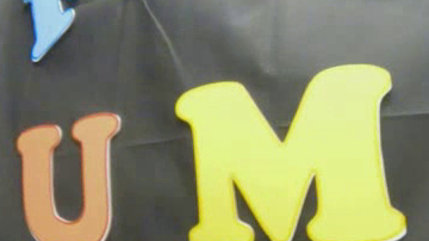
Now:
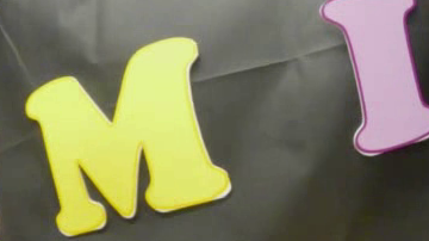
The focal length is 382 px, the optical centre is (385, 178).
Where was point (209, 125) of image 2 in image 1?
[393, 164]
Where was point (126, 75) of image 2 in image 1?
[307, 95]
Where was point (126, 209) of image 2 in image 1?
[281, 236]
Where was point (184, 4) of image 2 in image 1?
[370, 29]
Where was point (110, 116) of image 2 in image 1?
[281, 135]
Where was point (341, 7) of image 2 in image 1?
out of view
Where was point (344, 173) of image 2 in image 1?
out of view
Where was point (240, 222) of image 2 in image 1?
out of view
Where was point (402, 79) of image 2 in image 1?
out of view
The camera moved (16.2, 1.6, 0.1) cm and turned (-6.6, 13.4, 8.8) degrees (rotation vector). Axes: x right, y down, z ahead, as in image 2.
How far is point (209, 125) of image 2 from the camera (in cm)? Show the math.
Match in image 1: (393, 164)
Lens distortion: too large to triangulate
Depth ≈ 59.5 cm
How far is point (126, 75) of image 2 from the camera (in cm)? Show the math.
Match in image 1: (307, 95)
Lens distortion: too large to triangulate
Depth ≈ 53.8 cm
